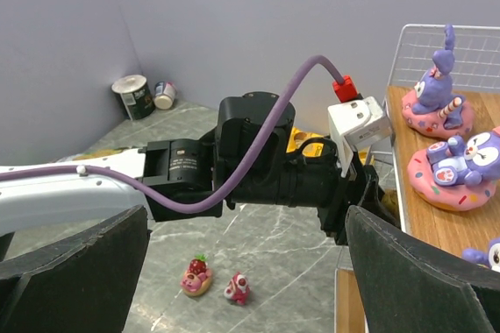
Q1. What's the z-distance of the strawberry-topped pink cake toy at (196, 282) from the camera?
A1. 637 mm.

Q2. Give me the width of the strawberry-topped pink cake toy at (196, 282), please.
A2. 52 mm.

